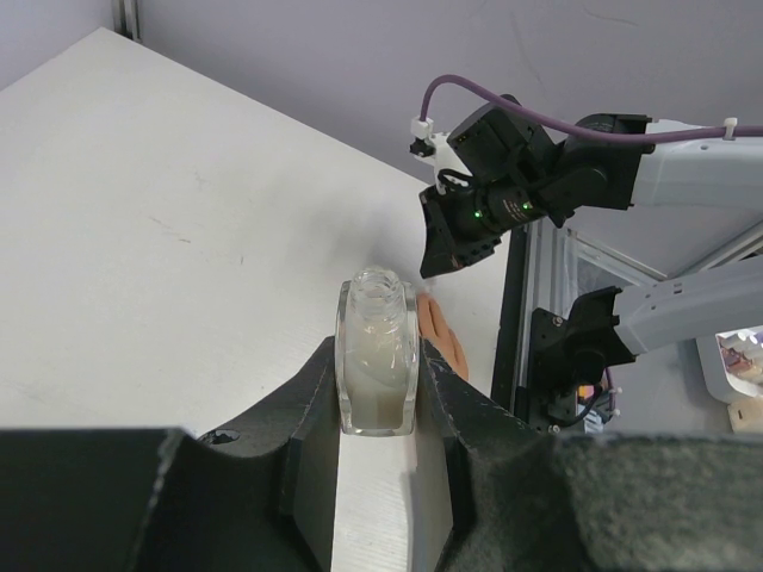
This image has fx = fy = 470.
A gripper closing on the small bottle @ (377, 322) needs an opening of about 21 mm.
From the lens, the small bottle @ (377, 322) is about 119 mm away.
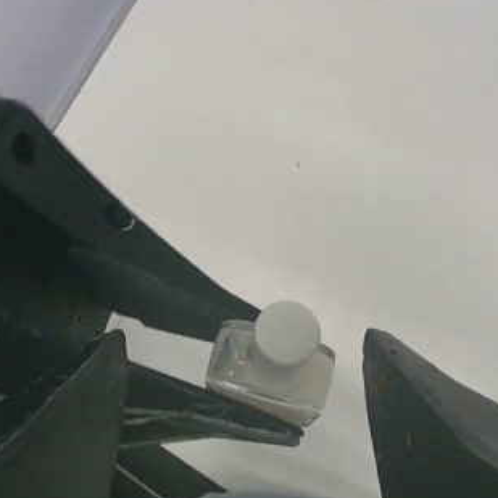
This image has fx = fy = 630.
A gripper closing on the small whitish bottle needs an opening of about 37 mm.
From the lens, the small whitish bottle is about 175 mm away.
